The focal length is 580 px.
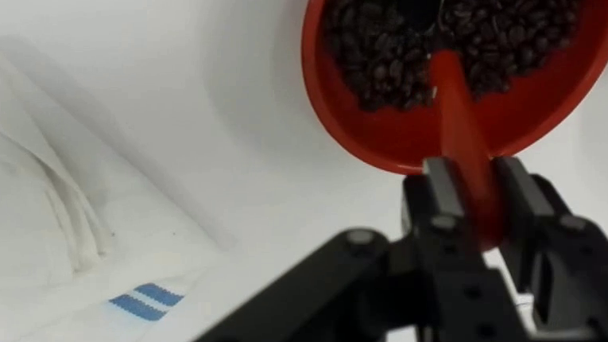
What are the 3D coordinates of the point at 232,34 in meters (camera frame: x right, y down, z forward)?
(-0.037, -0.071, 0.306)

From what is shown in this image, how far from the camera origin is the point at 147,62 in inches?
12.16

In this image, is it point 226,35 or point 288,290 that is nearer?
point 288,290

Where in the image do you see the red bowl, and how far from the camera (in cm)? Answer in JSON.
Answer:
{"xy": [547, 106], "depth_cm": 29.1}

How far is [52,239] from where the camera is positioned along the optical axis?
33.9 cm

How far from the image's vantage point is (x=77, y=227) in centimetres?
34.3

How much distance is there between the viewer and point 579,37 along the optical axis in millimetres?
285

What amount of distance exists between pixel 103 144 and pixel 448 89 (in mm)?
211

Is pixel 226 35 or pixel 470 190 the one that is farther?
pixel 226 35

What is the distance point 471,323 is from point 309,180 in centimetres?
28.2

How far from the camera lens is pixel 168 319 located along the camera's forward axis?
428 millimetres

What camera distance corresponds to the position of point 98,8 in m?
0.289

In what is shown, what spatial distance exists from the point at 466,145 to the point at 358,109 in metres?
0.134

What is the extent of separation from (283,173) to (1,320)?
0.189 m

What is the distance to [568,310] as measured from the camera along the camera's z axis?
0.343 feet

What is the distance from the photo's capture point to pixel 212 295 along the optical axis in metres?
0.420

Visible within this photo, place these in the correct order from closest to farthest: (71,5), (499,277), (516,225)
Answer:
(499,277) → (516,225) → (71,5)

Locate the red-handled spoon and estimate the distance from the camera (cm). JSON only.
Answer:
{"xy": [454, 91], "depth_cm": 18.5}

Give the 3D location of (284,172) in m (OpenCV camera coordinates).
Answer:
(-0.012, 0.001, 0.365)
